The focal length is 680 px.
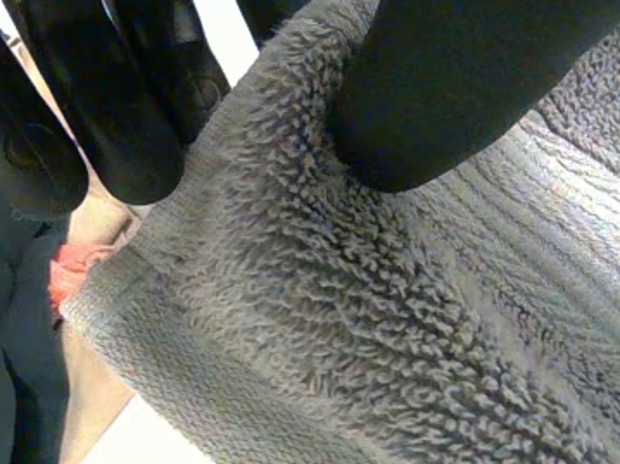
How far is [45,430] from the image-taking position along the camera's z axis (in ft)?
0.737

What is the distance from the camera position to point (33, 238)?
0.247 m

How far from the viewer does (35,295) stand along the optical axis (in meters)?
0.237

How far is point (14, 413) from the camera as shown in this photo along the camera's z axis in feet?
0.731

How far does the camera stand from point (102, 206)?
10.67 inches

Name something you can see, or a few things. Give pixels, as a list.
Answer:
- towel (475,359)

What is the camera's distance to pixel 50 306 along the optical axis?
0.784 feet
